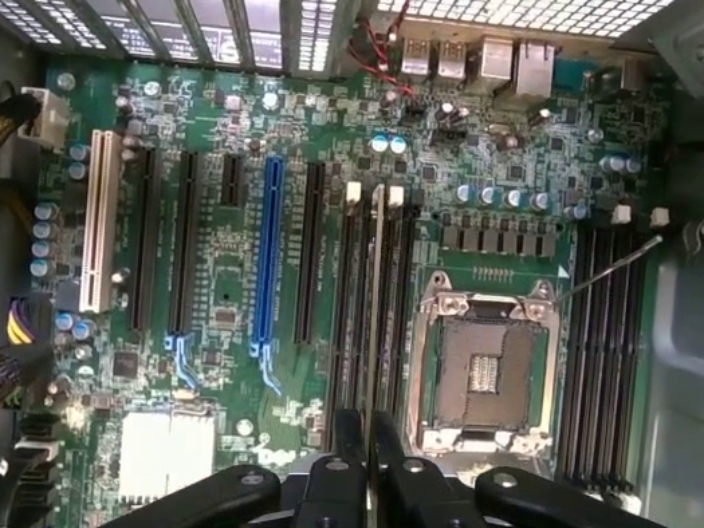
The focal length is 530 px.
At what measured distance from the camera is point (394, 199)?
0.25 meters

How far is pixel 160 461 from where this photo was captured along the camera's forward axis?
0.832 feet

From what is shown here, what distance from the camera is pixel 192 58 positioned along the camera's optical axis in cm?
24.9

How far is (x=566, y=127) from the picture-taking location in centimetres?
28.2

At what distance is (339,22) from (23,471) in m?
0.23

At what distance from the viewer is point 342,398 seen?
26.8 cm

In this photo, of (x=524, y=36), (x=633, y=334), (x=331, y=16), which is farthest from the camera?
(x=633, y=334)

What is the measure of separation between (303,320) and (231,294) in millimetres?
39

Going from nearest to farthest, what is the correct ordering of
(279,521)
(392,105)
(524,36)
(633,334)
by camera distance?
(279,521)
(524,36)
(392,105)
(633,334)

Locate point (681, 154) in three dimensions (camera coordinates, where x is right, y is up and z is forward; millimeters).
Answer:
(168, 56, 277)

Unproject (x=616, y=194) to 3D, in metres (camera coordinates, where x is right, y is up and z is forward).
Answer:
(0.140, 0.037, 0.286)

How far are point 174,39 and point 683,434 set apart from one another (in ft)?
1.00

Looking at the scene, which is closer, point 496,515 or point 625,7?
point 496,515

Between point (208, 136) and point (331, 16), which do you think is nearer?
point (331, 16)

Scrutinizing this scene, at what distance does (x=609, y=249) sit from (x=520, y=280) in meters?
0.05

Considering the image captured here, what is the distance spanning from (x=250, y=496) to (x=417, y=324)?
0.615ft

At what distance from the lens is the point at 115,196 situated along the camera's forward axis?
25.0 centimetres

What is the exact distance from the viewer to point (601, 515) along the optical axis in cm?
9.0

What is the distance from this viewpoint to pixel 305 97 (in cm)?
26.6

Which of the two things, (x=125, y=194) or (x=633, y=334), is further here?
(x=633, y=334)

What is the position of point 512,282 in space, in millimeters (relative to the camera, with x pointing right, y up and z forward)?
(84, -9, 280)

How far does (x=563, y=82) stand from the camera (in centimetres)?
27.4

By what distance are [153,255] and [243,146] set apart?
2.76 inches
